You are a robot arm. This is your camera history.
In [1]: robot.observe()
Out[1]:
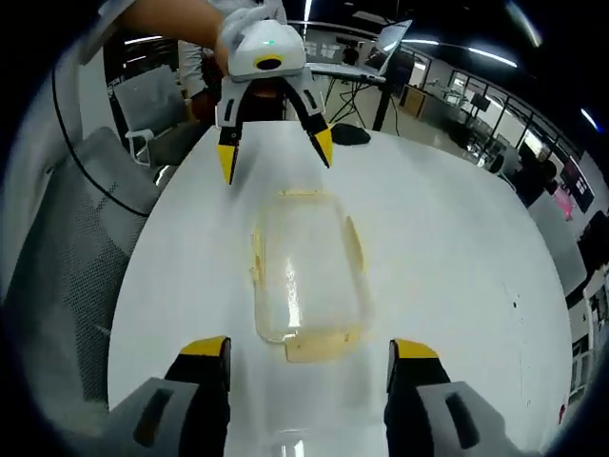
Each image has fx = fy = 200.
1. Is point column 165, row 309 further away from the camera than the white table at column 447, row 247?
no
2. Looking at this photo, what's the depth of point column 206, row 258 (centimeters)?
about 20.1 centimeters
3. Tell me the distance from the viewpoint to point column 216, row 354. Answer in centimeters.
about 8.2 centimeters
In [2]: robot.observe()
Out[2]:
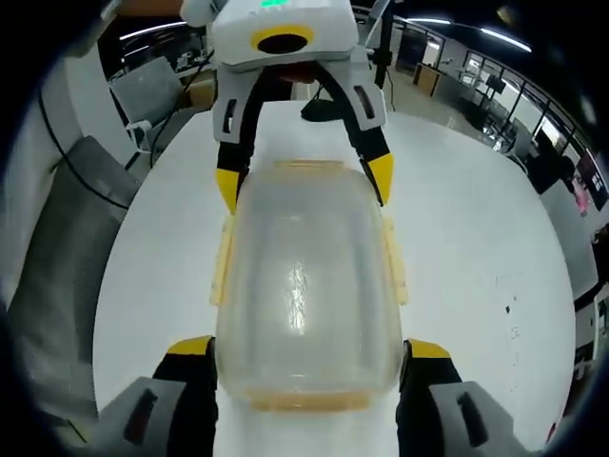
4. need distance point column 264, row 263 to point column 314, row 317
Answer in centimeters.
about 5.5 centimeters
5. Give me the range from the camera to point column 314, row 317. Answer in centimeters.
about 13.0 centimeters
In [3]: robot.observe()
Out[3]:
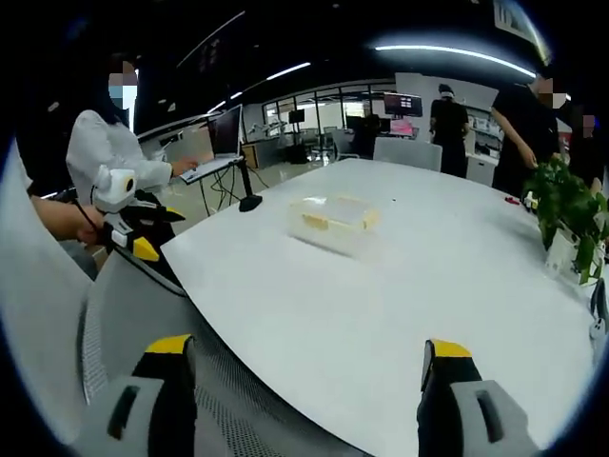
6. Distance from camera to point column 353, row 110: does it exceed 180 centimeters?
yes
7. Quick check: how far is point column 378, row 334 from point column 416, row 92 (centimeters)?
about 474.8 centimeters
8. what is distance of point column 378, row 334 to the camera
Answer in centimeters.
about 23.6 centimeters
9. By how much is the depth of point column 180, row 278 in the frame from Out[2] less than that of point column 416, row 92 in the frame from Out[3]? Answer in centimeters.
265.6 centimeters
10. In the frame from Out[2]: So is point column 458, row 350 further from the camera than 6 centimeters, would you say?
yes
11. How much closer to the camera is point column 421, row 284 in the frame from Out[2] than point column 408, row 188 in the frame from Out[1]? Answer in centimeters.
12.2 centimeters
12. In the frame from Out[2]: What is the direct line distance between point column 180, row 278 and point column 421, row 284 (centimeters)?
about 26.8 centimeters
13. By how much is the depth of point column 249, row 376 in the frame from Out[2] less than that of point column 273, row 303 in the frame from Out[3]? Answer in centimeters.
20.5 centimeters
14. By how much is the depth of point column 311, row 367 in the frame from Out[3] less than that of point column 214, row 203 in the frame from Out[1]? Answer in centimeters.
3.7 centimeters
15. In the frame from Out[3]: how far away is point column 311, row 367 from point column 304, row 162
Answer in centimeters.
about 493.8 centimeters
